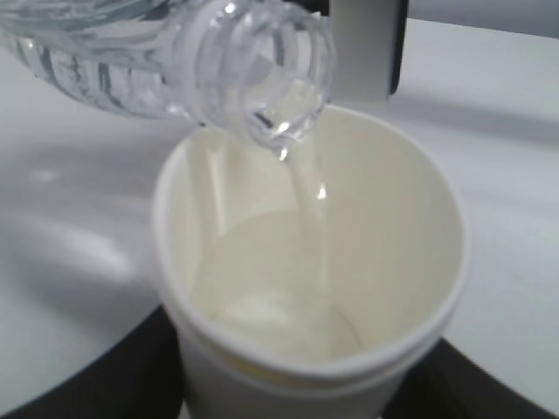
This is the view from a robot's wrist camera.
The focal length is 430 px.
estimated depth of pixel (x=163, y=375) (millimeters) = 89
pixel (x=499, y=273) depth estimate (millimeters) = 210
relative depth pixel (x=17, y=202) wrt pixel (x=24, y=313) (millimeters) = 55
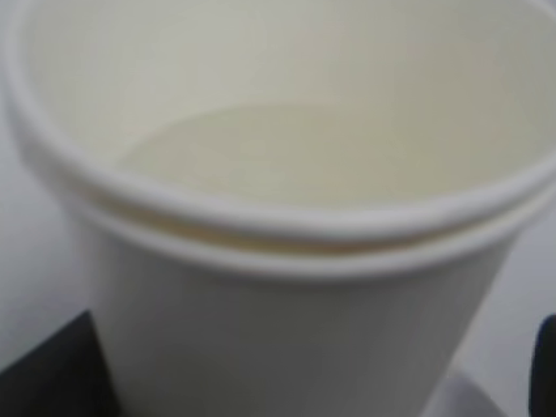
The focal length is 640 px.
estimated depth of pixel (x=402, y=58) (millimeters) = 103
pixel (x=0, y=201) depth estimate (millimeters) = 178
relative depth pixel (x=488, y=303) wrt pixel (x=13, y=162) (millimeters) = -33
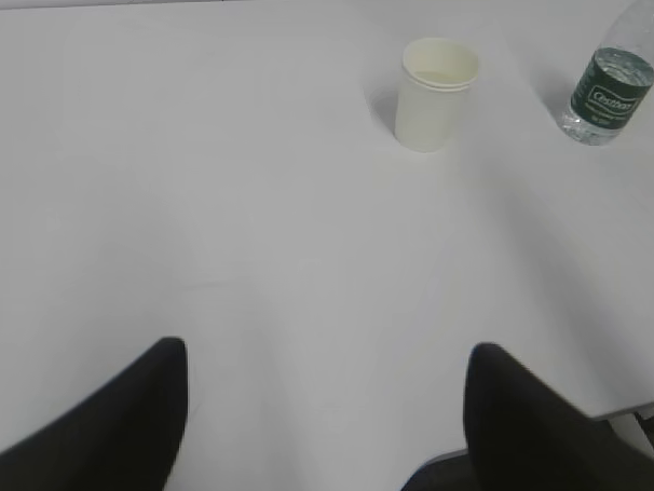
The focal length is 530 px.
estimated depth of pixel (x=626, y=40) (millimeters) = 446
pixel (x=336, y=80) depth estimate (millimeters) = 558
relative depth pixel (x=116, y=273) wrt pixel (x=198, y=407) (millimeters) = 54
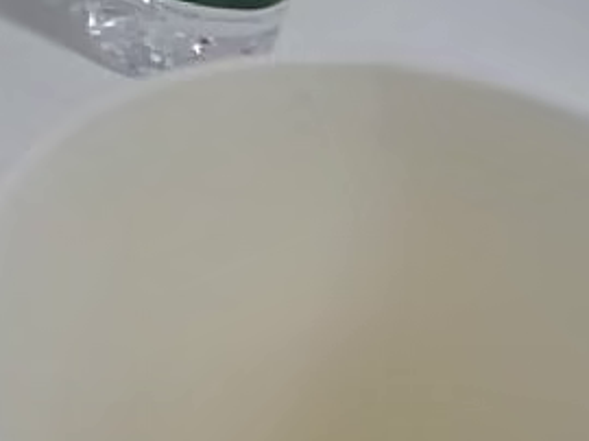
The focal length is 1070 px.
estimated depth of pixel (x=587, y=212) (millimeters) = 99
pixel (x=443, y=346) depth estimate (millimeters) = 118
